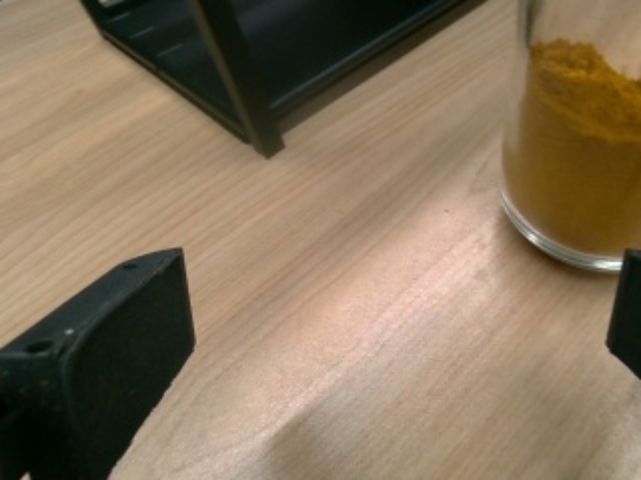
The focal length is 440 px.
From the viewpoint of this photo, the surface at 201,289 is 19.9 centimeters away.
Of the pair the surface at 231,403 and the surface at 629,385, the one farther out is the surface at 231,403.
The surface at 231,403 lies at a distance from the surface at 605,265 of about 14.5 centimeters.
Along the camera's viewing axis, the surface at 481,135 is 22.5 centimeters out.
